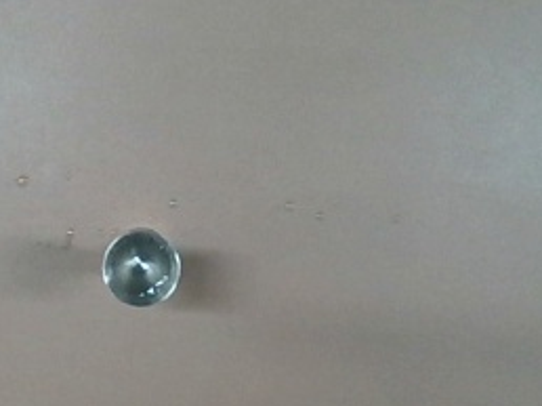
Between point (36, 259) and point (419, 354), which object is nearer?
point (36, 259)

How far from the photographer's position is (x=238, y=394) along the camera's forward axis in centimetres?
62.9

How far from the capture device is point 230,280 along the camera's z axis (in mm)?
626

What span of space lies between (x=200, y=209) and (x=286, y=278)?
8.5cm

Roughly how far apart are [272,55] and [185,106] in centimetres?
7.2

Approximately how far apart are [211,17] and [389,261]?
225 millimetres

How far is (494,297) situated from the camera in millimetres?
658

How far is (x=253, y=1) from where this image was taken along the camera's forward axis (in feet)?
2.048

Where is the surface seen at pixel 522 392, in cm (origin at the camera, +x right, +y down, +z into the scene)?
(19.4, 14.9, 66.4)

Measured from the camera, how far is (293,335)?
2.082 feet

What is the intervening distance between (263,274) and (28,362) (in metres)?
0.194

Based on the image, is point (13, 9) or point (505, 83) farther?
point (505, 83)

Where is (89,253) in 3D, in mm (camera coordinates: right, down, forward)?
(-138, 37, 609)

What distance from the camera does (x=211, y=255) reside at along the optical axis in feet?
2.044

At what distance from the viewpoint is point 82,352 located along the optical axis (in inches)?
23.97

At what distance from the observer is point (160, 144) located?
0.616 m

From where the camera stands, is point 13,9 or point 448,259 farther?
point 448,259

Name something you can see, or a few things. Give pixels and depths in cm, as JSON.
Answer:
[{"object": "jigger", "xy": [139, 264], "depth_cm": 51.3}]
